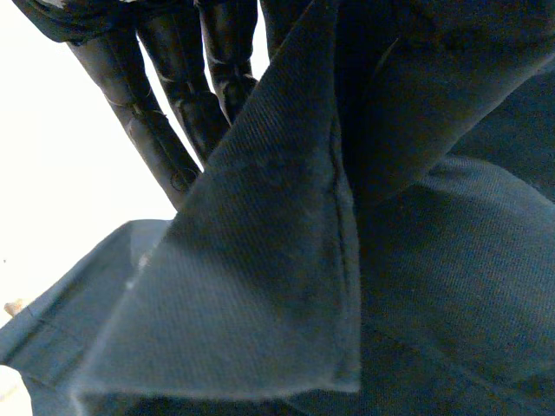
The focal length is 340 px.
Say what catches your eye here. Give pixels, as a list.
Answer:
- garment (259, 259)

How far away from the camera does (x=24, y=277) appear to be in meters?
0.544

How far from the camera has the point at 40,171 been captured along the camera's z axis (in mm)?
550

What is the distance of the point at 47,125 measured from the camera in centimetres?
55.3

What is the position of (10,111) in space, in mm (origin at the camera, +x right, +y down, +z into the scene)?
(-414, -154, 522)

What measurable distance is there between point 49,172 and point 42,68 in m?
0.166

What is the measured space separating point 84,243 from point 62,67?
0.981ft

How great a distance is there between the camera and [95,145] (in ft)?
1.968

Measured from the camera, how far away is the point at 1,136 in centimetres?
51.6

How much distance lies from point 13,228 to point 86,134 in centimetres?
19.0

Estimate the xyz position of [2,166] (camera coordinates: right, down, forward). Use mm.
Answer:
(-425, -68, 519)

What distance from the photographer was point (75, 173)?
22.90 inches

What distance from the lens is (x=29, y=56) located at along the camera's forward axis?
1.746 ft

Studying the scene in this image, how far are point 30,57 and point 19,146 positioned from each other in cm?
14.1

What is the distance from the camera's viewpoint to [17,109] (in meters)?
0.527
